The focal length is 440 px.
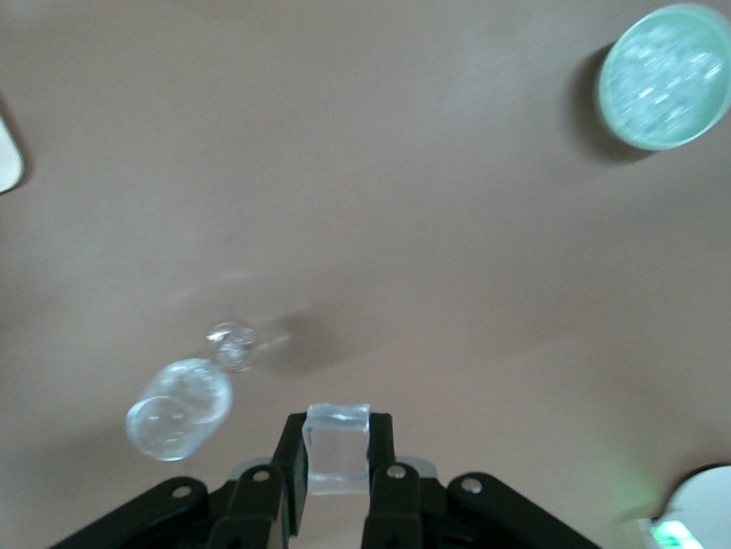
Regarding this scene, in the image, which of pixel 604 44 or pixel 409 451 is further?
pixel 409 451

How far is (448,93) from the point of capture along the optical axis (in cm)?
50.3

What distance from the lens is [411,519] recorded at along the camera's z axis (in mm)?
94

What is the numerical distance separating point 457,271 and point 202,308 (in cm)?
32.5

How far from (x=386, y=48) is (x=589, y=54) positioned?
0.23 m

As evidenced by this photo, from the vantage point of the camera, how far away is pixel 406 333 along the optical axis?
22.21 inches

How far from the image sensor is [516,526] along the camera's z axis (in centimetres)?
9.3

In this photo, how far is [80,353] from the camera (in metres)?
0.58

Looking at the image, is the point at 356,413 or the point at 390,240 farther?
the point at 390,240

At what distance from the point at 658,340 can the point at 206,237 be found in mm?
585

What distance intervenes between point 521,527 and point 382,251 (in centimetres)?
45.8

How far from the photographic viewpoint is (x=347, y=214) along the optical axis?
1.753ft

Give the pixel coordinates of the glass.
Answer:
(184, 405)

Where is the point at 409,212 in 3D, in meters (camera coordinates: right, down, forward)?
(0.050, -0.077, 0.532)

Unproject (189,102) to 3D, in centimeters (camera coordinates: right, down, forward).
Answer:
(-20.8, -20.2, 51.1)

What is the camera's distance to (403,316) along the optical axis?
22.03 inches

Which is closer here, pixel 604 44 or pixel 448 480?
pixel 604 44

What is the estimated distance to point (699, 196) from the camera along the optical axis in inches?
20.46
